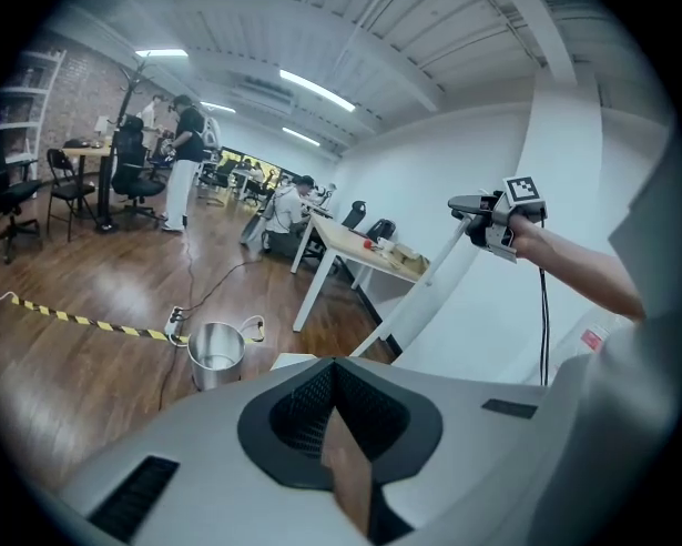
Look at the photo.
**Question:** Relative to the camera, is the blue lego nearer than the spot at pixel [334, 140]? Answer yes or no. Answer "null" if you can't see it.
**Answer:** null

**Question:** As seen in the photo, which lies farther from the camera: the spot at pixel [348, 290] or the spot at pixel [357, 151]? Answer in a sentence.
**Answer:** For the spot at pixel [348, 290] versus the spot at pixel [357, 151], the deeper object is the spot at pixel [357, 151].

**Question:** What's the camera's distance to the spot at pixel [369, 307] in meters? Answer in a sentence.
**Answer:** The estimated depth of the spot at pixel [369, 307] from the camera is 2.01 m.

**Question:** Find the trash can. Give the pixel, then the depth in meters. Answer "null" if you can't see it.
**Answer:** [216, 354], 0.72 m

